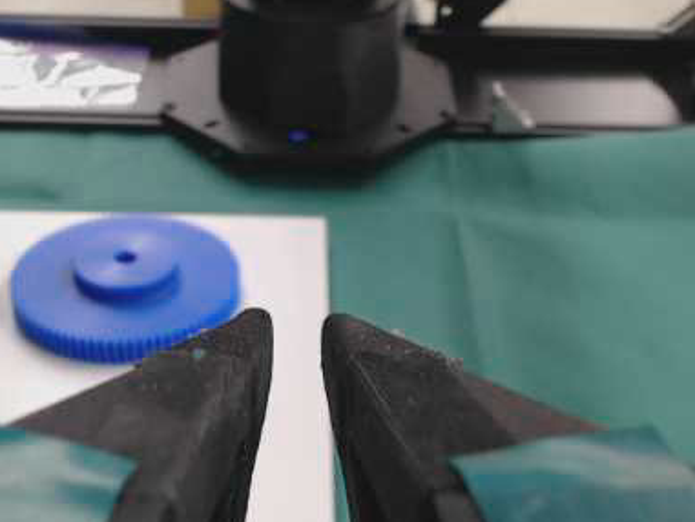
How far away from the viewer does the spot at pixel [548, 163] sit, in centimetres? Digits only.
66.4
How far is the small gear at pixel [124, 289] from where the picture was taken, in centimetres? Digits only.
51.5
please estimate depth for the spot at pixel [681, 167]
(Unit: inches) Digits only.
26.0
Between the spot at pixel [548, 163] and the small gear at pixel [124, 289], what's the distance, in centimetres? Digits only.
26.8
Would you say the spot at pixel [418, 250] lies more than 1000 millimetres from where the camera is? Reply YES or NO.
NO
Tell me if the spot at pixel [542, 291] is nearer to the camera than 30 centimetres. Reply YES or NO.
NO
